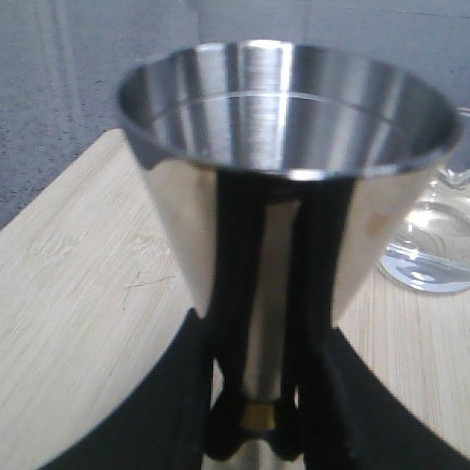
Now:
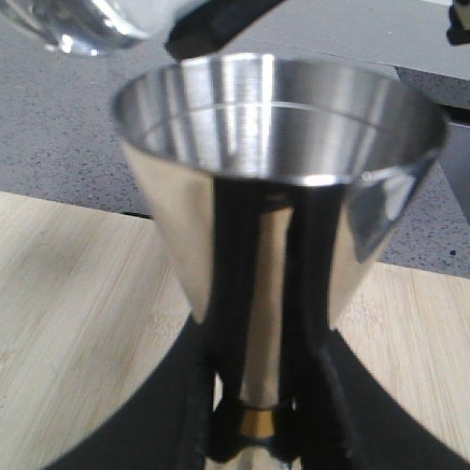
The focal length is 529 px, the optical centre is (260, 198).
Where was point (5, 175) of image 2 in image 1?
hidden
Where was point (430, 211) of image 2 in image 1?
out of view
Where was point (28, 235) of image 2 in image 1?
hidden
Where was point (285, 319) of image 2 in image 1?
on the gripper
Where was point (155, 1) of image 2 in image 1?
out of view
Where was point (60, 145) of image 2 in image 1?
hidden
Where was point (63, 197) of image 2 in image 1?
hidden
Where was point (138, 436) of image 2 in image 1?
on the gripper
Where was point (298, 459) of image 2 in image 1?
on the gripper
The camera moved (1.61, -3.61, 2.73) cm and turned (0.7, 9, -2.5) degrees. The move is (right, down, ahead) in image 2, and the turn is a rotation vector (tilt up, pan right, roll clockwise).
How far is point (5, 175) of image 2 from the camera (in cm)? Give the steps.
Same point in image 1: hidden, so can't triangulate
Depth by eye ≈ 32.2 cm
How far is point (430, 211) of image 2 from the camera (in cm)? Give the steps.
Same point in image 1: out of view, so can't triangulate
Depth by eye ≈ 38.0 cm
